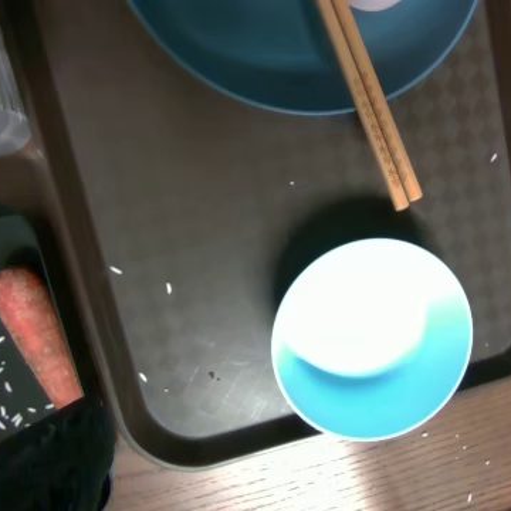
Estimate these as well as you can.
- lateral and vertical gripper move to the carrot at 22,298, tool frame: Left by 6.4 inches, down by 2.2 inches
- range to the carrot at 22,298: 9.7 inches
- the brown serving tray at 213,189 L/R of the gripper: Left
